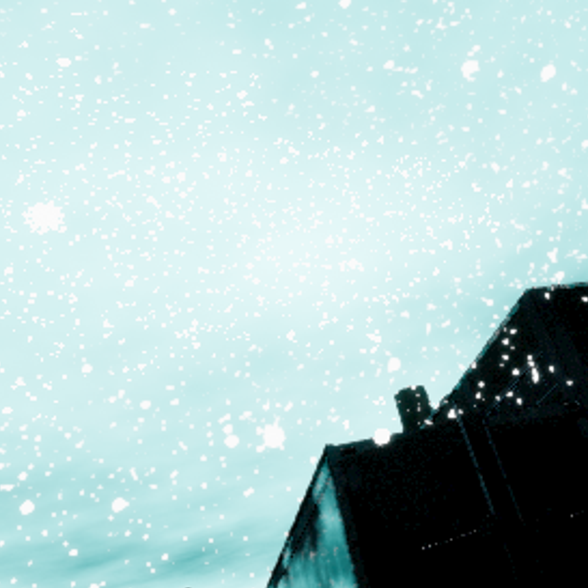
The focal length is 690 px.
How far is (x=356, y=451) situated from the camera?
6.24m

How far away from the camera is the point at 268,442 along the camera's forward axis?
144 inches

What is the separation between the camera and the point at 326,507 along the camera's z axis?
21.4 ft

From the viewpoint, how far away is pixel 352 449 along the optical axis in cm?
623

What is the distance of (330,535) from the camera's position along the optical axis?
6.47 meters

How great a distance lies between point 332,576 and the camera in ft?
21.5
